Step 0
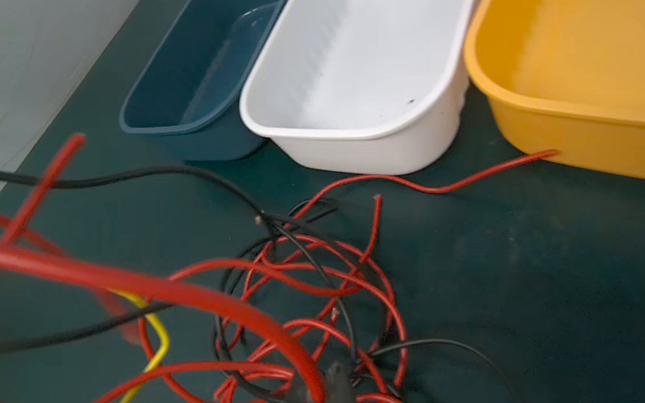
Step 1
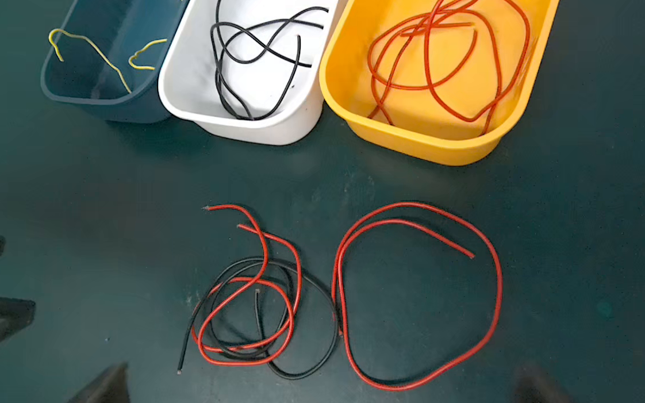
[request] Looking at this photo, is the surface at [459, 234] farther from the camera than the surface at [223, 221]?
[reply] nope
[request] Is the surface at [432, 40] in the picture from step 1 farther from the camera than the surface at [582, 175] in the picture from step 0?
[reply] yep
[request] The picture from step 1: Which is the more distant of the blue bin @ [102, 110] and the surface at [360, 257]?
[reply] the blue bin @ [102, 110]
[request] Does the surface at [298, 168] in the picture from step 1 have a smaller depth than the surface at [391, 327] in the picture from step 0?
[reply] nope
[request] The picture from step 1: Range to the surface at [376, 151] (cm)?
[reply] around 35.9 centimeters
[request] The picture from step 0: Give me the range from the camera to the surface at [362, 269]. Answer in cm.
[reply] around 25.4 centimeters
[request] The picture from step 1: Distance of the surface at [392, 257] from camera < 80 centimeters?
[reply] yep
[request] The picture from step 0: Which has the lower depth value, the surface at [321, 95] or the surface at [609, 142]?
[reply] the surface at [609, 142]
